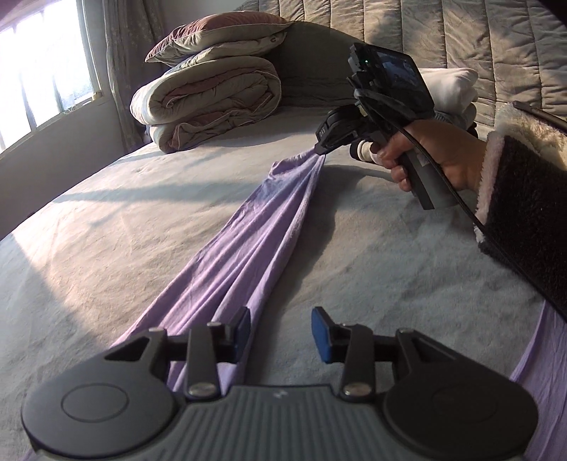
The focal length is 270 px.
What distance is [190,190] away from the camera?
45.1 centimetres

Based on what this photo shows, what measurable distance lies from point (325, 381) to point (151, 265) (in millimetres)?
236

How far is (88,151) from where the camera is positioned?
165.3 centimetres

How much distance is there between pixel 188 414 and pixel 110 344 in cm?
21.0

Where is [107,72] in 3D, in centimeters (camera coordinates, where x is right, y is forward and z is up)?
(-135.3, 140.4, 139.7)

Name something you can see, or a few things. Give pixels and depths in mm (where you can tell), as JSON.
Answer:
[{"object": "bed", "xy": [106, 220], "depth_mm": 446}, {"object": "lilac garment", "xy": [248, 248], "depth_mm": 268}, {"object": "fuzzy dark sleeve", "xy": [525, 220]}]

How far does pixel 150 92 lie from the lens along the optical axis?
677 millimetres

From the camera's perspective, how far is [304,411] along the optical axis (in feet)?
0.17

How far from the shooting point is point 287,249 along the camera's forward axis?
249 millimetres

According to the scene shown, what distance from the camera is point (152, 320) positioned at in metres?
0.21

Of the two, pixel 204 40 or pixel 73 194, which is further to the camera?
pixel 73 194

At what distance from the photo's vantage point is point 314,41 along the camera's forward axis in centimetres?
75.4

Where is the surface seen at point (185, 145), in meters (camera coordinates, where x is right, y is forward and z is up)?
(-0.304, 0.778, 0.337)

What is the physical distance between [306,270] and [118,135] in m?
2.28

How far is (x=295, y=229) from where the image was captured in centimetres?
27.1

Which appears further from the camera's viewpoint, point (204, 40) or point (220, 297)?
point (204, 40)

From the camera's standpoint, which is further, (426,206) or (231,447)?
(426,206)

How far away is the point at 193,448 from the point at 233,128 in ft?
3.06
